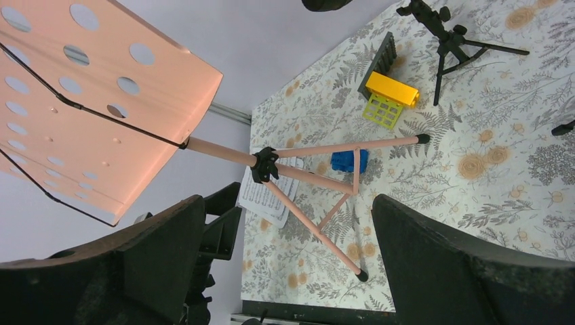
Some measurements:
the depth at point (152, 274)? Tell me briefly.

Maybe 3.7 inches.

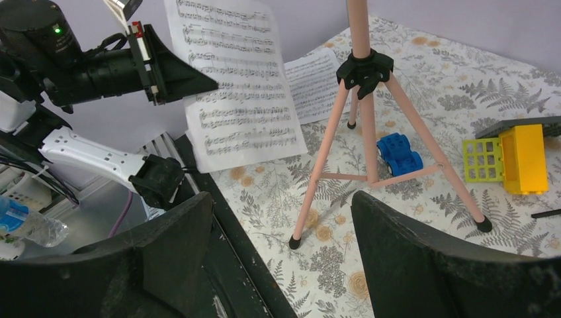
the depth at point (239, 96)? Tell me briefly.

Maybe 17.8 inches.

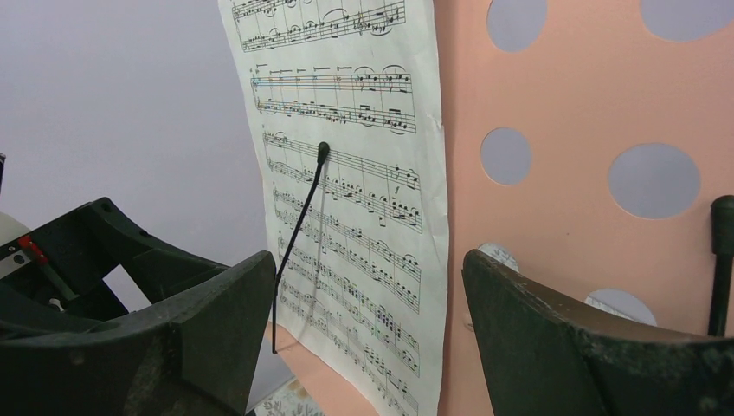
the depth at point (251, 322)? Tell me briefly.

Maybe 4.8 inches.

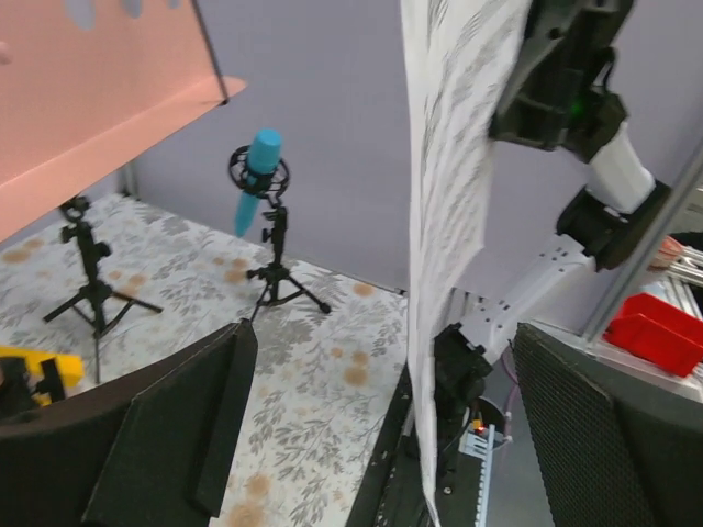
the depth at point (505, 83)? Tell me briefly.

Maybe 9.4 inches.

